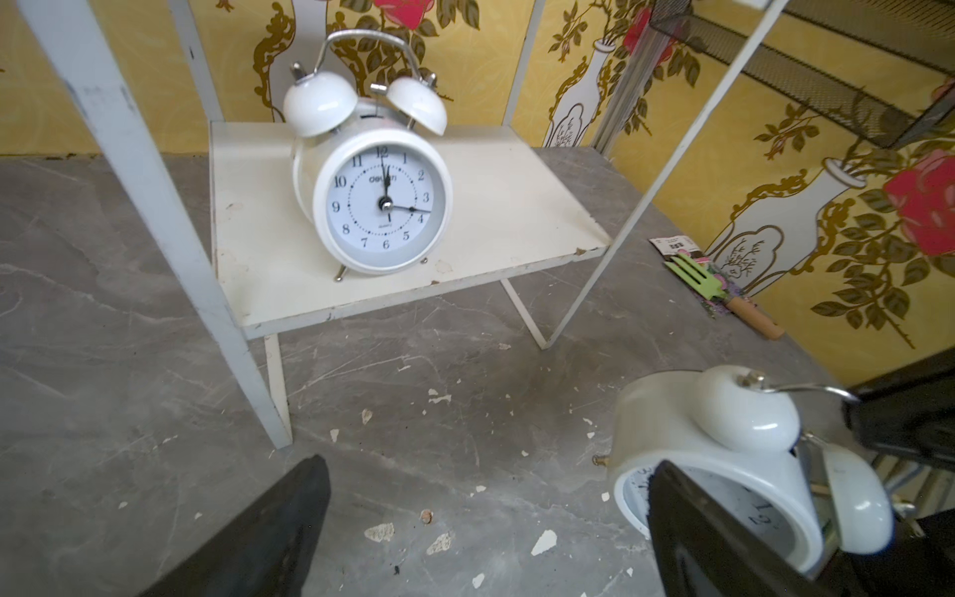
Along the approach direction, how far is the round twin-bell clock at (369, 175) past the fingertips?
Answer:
For the fingertips to be even with the round twin-bell clock at (369, 175), the arm must advance 11.3 centimeters.
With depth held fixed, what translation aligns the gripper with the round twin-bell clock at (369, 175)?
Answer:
In its own frame, the gripper should go toward the round twin-bell clock at (369, 175) by 5.6 centimeters left and 6.0 centimeters up.
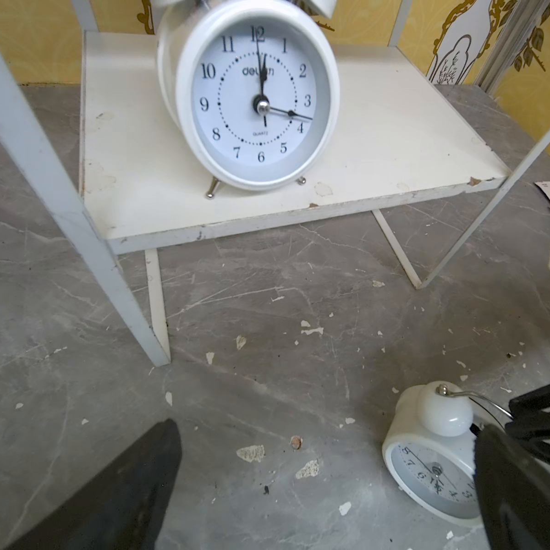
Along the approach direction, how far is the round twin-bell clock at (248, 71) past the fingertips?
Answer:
For the fingertips to be even with the round twin-bell clock at (248, 71), the arm must advance 9.2 centimeters.
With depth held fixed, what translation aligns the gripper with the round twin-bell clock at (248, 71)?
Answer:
In its own frame, the gripper should go toward the round twin-bell clock at (248, 71) by 3.1 centimeters left and 9.8 centimeters up.
